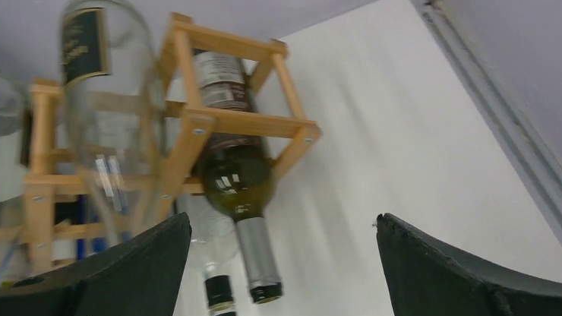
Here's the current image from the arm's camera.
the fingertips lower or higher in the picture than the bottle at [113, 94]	Lower
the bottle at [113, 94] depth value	26 centimeters
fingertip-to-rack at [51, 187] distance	23 centimeters
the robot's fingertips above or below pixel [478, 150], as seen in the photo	Below
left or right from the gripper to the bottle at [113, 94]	Left
